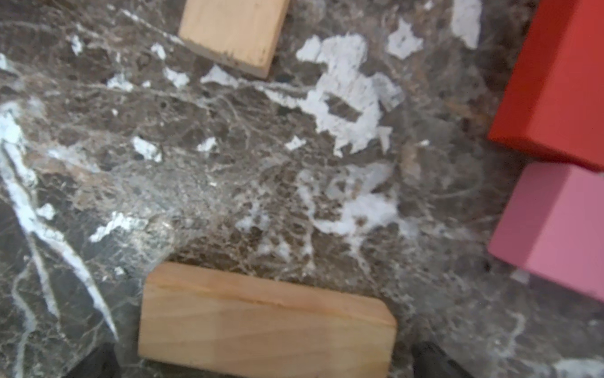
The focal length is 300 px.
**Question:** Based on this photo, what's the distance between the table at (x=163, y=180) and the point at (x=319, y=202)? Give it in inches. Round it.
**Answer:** 2 inches.

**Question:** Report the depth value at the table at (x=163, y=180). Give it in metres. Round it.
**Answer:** 0.09 metres.

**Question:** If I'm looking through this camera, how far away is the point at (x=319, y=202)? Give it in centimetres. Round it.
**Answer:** 10 centimetres.

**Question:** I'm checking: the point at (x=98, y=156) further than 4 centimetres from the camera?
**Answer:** Yep.

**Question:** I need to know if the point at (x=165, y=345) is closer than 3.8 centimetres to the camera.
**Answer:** Nope.

